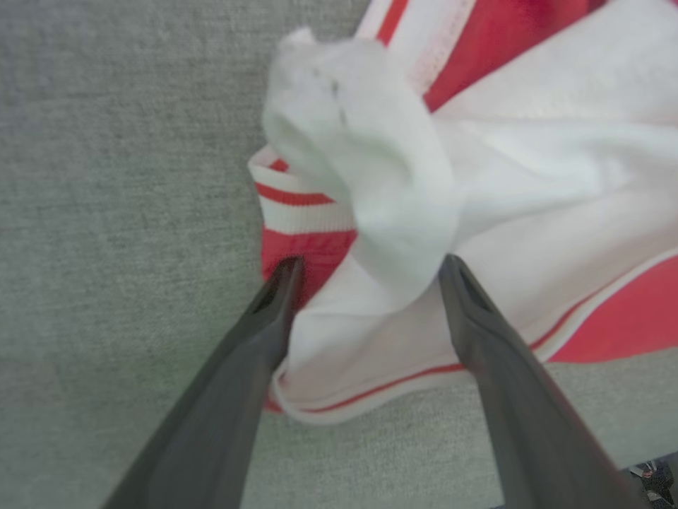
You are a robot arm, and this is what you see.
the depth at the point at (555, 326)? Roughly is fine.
0.11 m
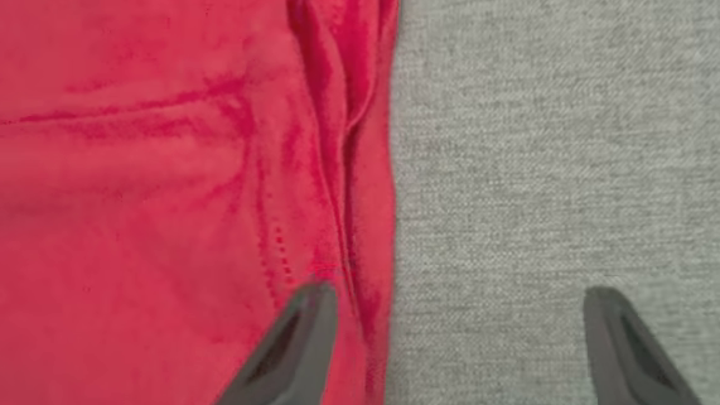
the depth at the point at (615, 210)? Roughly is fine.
0.12 m
